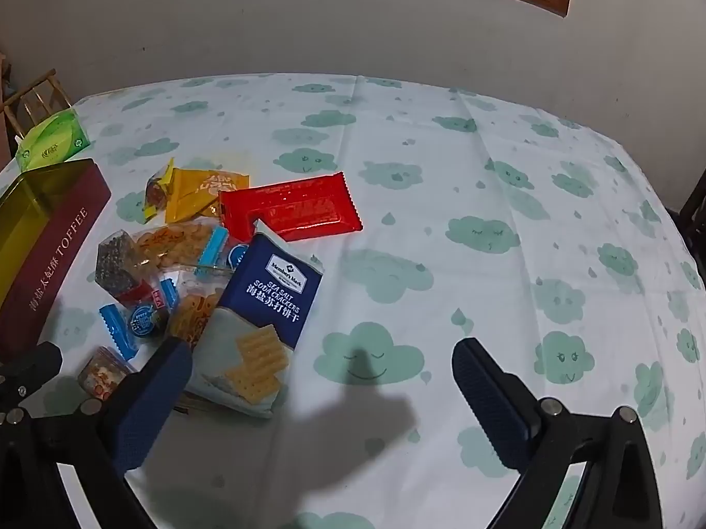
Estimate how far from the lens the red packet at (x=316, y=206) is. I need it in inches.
The red packet at (x=316, y=206) sits about 10.3 in away.
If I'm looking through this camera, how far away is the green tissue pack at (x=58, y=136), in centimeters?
About 35.4 cm.
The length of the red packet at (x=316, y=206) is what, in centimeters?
It measures roughly 11.0 cm.
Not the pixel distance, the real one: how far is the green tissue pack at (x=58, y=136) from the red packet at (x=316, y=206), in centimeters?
approx 44.7 cm
